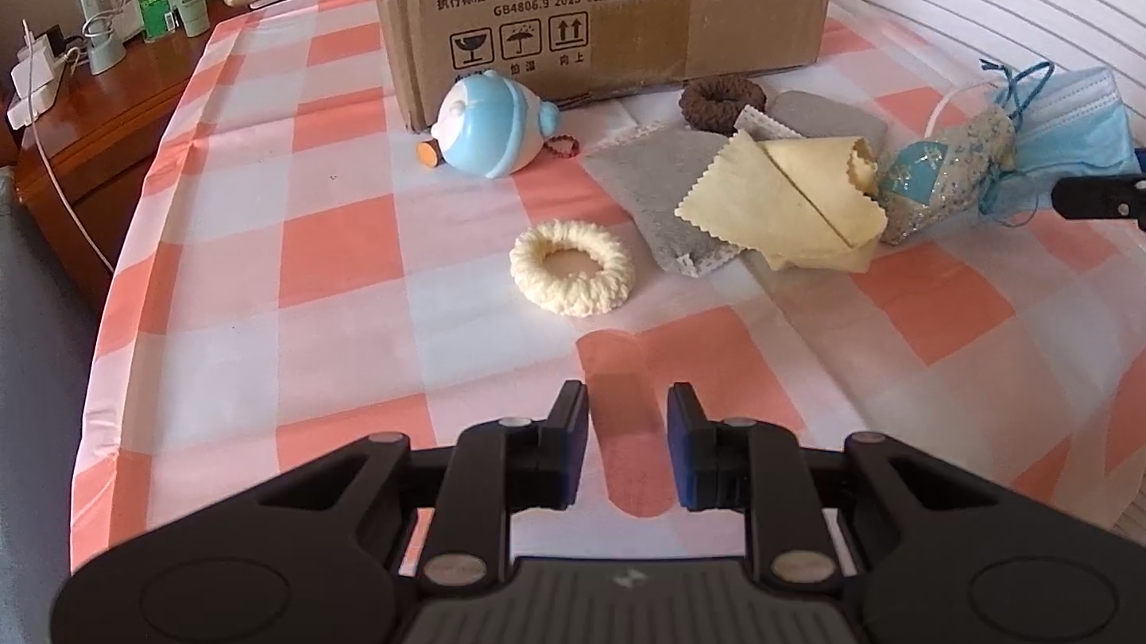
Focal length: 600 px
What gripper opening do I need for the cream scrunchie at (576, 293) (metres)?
Approx. 0.04 metres
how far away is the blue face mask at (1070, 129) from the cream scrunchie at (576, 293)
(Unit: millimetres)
Approx. 216 millimetres
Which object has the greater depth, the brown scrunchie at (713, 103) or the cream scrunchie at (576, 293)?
The brown scrunchie
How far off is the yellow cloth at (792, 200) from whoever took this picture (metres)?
Approx. 0.22 metres
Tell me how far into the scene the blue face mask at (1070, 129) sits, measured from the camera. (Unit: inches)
Approx. 8 inches
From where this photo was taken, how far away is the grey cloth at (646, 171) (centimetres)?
Approx. 25 centimetres
